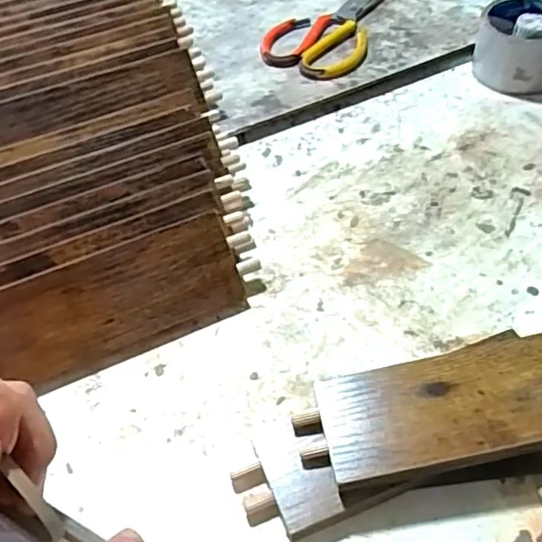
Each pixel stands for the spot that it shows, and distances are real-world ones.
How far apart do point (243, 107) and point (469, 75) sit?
0.233 m

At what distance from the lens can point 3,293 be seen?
15.32 inches

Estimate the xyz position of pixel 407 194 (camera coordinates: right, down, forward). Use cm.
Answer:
(11.5, -6.5, 50.9)

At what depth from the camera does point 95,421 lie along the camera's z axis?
0.387 m

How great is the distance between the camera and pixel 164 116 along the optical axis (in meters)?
0.512

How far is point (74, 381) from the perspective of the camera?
40.7 centimetres

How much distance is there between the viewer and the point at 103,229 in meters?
0.424

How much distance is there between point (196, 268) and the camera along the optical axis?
0.424 metres

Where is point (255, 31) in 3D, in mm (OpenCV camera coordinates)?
(-16, -260, 671)

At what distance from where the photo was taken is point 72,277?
15.83 inches

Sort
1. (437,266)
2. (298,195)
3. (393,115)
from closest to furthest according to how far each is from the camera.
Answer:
(437,266) < (298,195) < (393,115)

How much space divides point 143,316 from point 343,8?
443 millimetres

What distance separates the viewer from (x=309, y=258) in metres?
0.466

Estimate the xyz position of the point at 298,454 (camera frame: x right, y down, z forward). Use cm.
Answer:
(1.6, 10.6, 34.3)

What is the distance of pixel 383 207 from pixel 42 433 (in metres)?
0.328

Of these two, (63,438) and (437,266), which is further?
(437,266)

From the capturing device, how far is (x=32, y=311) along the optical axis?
0.390m

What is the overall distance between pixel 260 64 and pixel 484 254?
315mm

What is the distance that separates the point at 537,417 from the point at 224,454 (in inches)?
7.16

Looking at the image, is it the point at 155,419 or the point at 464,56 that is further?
the point at 464,56

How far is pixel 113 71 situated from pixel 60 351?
25.3cm

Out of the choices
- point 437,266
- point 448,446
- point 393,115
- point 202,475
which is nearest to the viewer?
point 448,446

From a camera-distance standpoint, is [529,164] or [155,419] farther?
[529,164]
